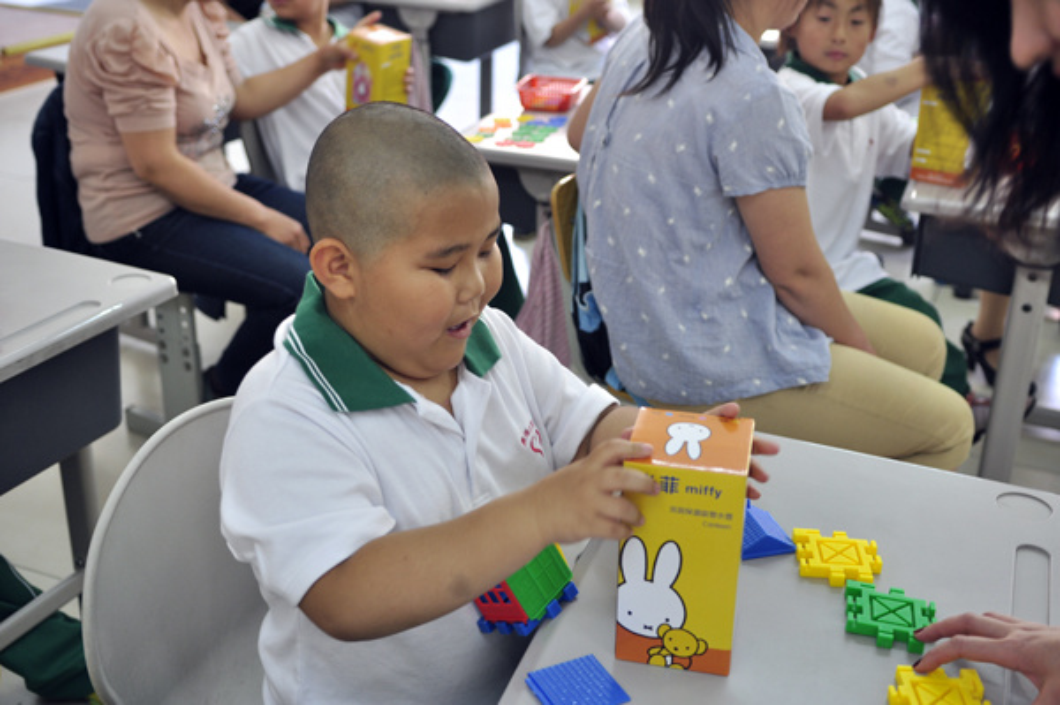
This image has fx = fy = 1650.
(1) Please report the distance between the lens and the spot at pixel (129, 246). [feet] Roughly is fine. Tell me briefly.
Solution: I'd say 8 ft.
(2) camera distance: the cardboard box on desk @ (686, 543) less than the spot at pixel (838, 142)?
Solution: yes
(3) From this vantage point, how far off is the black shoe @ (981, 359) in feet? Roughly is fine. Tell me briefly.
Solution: Roughly 9 ft from the viewpoint.
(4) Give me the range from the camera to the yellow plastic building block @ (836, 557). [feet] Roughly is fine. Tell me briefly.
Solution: Looks like 4 ft.
